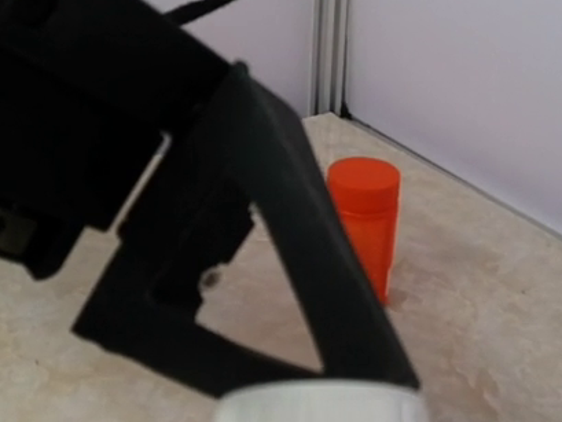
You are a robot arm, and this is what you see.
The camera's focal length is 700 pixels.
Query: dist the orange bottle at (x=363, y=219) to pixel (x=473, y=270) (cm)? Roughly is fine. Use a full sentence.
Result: The vector from the orange bottle at (x=363, y=219) to pixel (x=473, y=270) has a length of 15 cm.
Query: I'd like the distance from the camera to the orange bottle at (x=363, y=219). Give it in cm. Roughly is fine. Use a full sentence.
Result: Along the camera's viewing axis, the orange bottle at (x=363, y=219) is 48 cm out.
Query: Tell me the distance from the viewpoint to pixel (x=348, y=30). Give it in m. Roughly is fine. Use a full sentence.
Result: In this image, the depth of pixel (x=348, y=30) is roughly 0.88 m.
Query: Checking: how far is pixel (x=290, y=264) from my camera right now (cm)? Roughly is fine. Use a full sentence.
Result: Pixel (x=290, y=264) is at a depth of 12 cm.
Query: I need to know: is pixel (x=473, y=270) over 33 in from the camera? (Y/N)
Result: N.
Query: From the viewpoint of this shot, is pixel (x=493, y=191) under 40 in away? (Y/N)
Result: Y.
